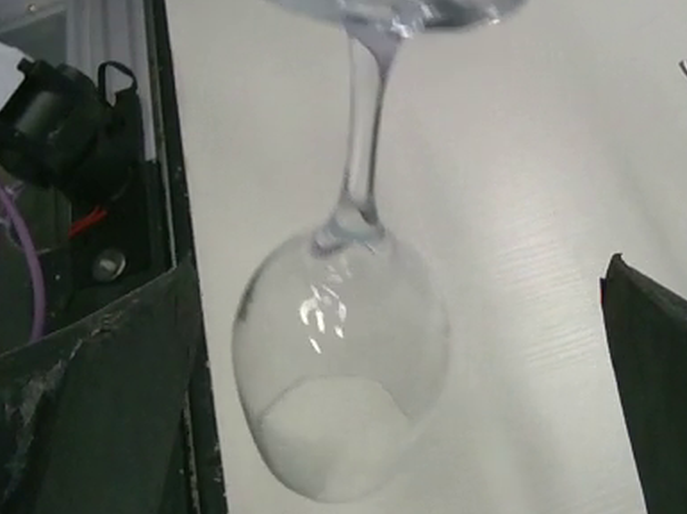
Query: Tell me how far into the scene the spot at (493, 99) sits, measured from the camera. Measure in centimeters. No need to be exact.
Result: ~58cm
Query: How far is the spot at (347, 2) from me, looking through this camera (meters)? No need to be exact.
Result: ~0.15m
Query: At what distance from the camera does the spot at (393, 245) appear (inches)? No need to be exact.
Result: ~22in
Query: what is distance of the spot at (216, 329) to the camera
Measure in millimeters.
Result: ~578mm
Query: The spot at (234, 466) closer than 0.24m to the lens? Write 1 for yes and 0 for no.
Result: 0
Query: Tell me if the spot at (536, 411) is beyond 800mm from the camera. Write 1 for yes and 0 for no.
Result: 0
